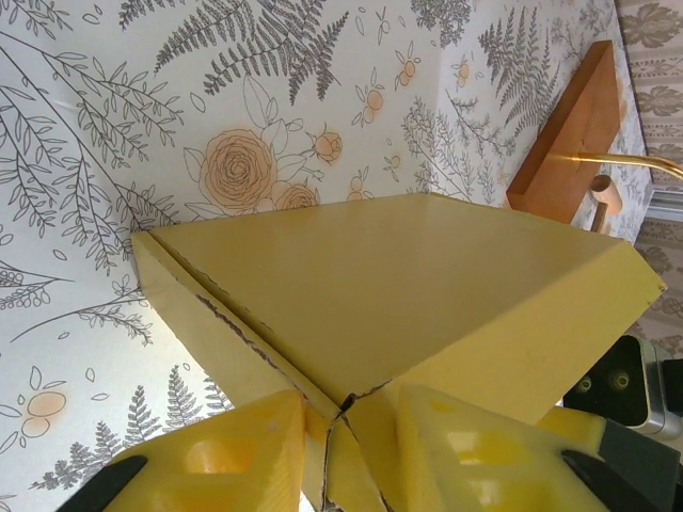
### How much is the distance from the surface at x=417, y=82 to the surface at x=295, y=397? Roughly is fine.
10 in

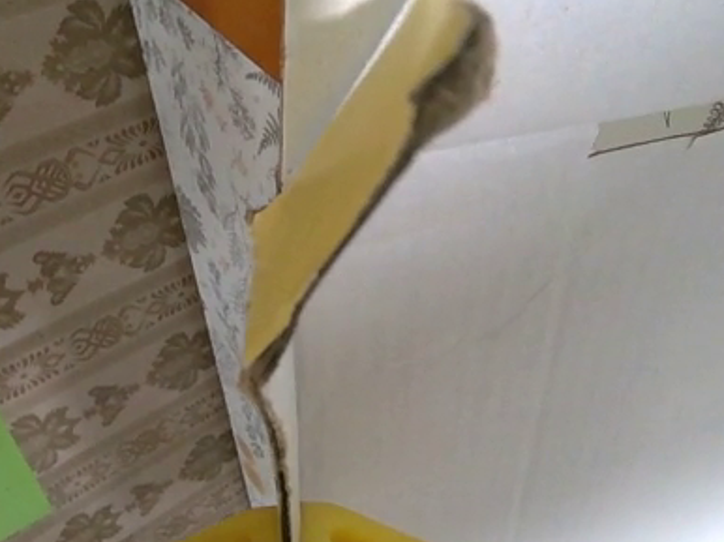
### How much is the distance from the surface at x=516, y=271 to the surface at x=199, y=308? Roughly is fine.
19 in

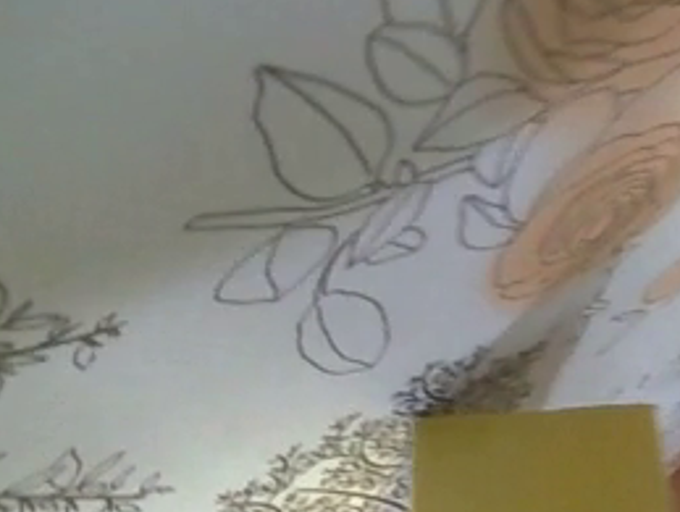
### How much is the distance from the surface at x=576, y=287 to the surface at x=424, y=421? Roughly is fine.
1 in

